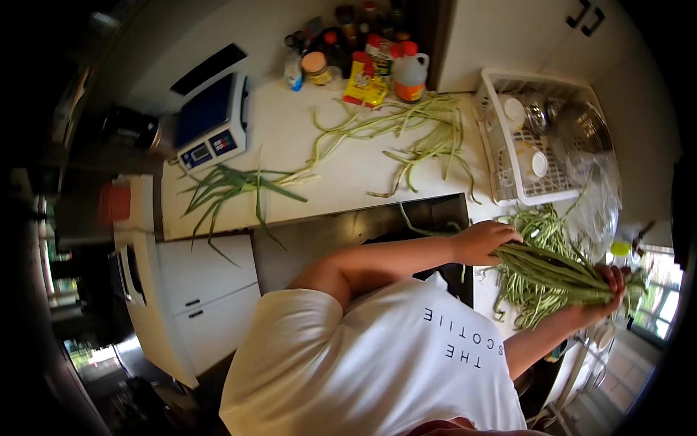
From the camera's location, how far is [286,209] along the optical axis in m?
0.65

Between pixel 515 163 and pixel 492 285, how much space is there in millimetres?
350

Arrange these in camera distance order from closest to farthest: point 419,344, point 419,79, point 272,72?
point 419,344 < point 419,79 < point 272,72

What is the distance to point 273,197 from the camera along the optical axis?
66.2cm

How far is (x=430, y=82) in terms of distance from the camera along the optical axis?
51.3 centimetres

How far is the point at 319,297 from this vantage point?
251 mm

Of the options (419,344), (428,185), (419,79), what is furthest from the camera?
(428,185)

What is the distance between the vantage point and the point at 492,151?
501 millimetres

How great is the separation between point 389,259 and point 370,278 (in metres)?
0.04

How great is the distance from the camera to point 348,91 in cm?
60.1

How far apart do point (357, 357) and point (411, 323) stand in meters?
0.08

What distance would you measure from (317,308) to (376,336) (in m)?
0.07

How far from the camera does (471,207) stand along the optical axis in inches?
21.02

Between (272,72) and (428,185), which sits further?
(272,72)

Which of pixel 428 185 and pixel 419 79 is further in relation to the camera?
pixel 428 185

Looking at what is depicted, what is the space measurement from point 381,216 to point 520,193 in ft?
3.27

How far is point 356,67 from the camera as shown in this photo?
0.55 m

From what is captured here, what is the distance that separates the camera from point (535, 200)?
369mm

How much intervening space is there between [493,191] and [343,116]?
1.598 feet

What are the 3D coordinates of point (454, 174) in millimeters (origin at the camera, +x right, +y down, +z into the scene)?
(280, -104, 540)

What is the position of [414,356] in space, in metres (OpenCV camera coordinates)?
(0.065, 0.144, 0.185)

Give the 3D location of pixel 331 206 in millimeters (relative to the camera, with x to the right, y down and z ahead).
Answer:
(-51, -21, 621)

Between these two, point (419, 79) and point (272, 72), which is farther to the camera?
point (272, 72)
